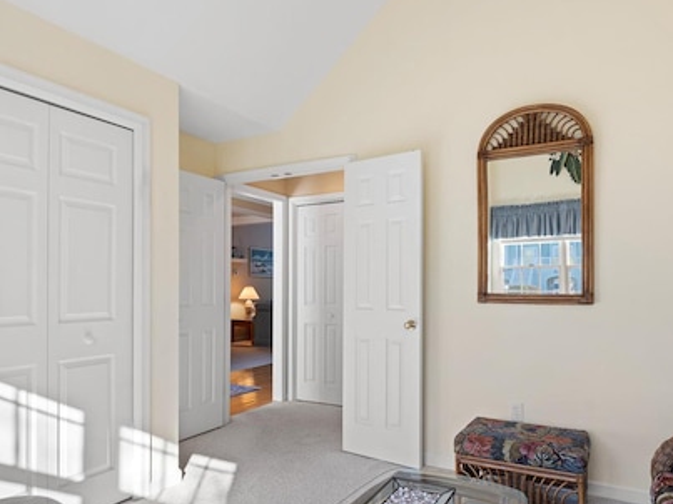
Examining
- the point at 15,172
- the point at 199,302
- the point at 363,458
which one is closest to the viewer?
the point at 15,172

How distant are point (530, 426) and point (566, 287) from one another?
84 centimetres

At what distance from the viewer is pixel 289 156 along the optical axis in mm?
4090

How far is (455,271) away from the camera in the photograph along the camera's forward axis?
333 centimetres

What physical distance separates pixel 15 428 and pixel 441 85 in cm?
311

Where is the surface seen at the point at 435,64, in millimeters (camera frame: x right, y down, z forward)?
(668, -1263, 3472)

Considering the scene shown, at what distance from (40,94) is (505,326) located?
2.83m

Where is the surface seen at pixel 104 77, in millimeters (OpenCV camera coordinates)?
(-1242, -932, 2797)

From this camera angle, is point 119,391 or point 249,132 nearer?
point 119,391

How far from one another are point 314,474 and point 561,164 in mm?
2442

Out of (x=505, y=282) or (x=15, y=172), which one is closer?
(x=15, y=172)

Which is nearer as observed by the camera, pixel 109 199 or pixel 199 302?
pixel 109 199

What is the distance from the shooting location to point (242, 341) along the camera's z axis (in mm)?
9925

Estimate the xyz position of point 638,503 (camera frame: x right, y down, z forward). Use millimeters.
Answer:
(1674, 1392, 2724)

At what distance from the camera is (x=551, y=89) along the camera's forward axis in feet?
10.1

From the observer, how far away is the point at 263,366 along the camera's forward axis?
739cm

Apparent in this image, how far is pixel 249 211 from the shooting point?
24.4 ft

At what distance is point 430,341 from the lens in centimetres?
341

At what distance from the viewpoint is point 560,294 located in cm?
299

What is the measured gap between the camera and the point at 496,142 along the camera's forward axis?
10.5 feet

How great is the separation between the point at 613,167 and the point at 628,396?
1.30 m

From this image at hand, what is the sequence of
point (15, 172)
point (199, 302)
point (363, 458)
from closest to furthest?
point (15, 172) < point (363, 458) < point (199, 302)

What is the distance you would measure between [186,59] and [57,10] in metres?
0.76
